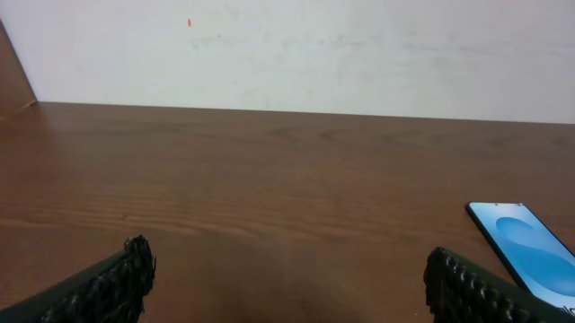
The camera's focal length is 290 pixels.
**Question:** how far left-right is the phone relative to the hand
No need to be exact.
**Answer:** Right 25 centimeters.

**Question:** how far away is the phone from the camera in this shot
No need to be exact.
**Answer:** 29 centimeters.

